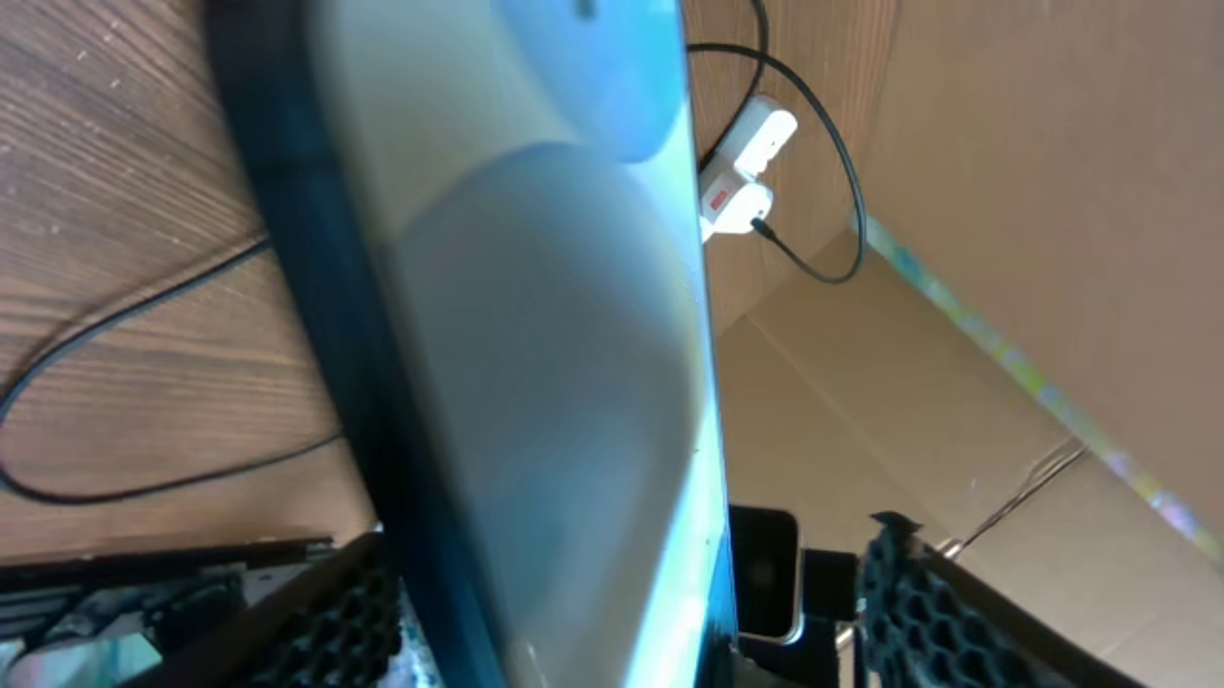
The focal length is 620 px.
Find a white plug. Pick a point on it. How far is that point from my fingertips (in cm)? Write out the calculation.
Where the fingertips would meet: at (607, 564), depth: about 9.5 cm
White plug: at (737, 199), depth: about 50.6 cm
Forward = object depth - fingertip depth = 50.6 - 9.5 = 41.1 cm
Right of the fingertips: about 10.2 cm
Down from the fingertips: about -15.2 cm
Straight-line distance = sqrt(forward^2 + right^2 + down^2) = sqrt(41.1^2 + 10.2^2 + (-15.2)^2) = 45.0 cm
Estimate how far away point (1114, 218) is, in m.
0.52
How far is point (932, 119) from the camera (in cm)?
62.8
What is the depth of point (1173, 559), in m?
0.79
